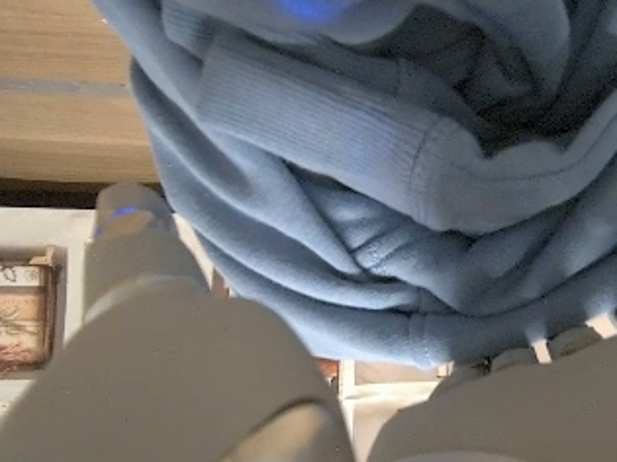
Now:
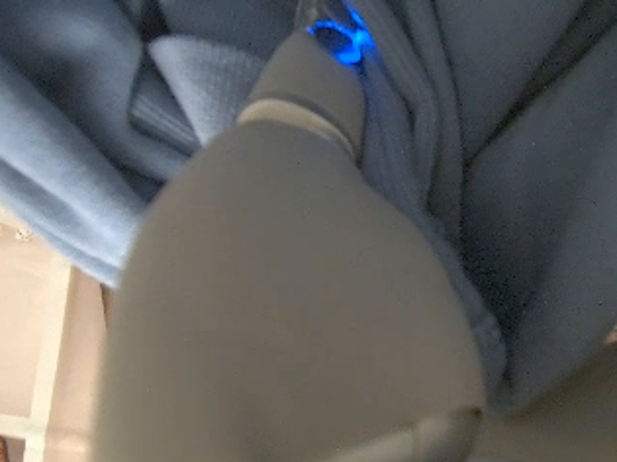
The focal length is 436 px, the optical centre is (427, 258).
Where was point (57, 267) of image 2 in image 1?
hidden
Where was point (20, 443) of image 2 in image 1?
out of view
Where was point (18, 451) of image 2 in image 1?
out of view
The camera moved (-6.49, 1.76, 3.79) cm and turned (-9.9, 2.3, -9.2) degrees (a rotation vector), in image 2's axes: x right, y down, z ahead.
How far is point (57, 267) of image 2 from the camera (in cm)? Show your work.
Same point in image 1: hidden, so can't triangulate
Depth by eye ≈ 45.4 cm
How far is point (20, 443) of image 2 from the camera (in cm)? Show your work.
Same point in image 1: out of view, so can't triangulate
Depth by eye ≈ 45.4 cm
